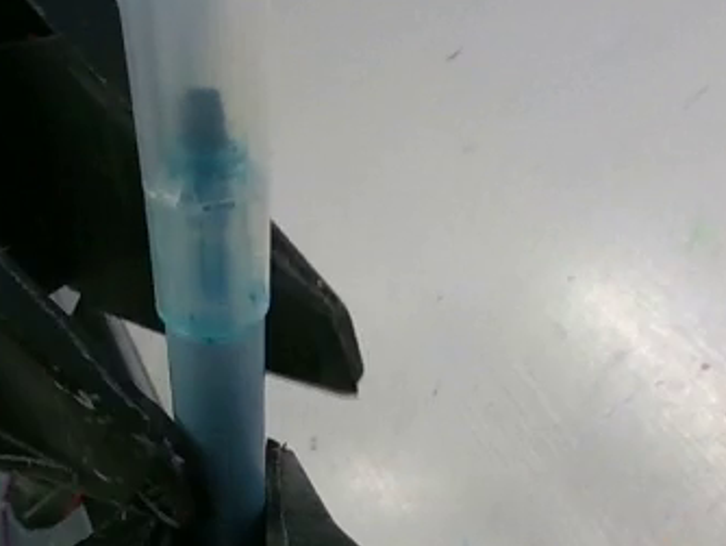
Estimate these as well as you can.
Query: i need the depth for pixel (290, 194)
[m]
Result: Pixel (290, 194) sits about 0.626 m away.
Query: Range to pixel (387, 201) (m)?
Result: Estimated at 0.582 m.
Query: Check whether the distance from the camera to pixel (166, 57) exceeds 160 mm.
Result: No.
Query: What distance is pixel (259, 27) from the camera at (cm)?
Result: Pixel (259, 27) sits about 6.9 cm away.
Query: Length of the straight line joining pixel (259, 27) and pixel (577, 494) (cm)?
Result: Just about 41.4 cm.
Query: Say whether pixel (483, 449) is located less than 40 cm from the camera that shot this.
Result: No.
